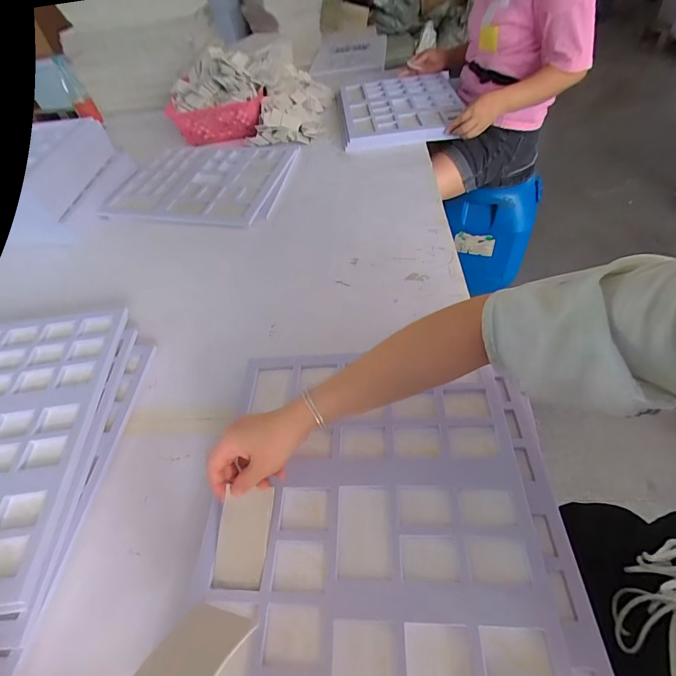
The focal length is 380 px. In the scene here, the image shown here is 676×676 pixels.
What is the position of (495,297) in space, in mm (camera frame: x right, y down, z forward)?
(145, -37, 347)

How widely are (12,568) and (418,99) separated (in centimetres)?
134.8

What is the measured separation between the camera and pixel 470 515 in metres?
0.40

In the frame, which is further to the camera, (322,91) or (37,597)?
(322,91)

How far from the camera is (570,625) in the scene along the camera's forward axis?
1.101 ft

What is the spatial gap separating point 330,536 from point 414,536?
88 millimetres

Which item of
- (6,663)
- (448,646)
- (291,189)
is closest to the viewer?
(448,646)

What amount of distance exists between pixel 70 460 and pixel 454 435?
0.49m

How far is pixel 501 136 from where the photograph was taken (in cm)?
110.7

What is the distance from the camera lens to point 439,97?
113.9 cm

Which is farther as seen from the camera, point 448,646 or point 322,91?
point 322,91

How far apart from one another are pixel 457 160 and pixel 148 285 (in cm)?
91.9

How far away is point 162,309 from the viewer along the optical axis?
0.79 m

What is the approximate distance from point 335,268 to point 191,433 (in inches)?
15.44

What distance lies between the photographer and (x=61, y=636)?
39.0 cm

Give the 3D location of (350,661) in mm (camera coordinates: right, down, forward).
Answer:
(11, 288, 333)

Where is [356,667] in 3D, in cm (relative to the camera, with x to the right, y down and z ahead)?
(1.6, 29.0, 33.0)

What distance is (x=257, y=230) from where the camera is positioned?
0.84 meters

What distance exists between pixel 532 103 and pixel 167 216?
0.99 metres

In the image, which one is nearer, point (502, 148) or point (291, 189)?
point (291, 189)

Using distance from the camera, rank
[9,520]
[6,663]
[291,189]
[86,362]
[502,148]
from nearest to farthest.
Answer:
[6,663]
[9,520]
[86,362]
[291,189]
[502,148]

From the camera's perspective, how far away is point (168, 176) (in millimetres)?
1023

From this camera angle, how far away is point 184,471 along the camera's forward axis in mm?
516
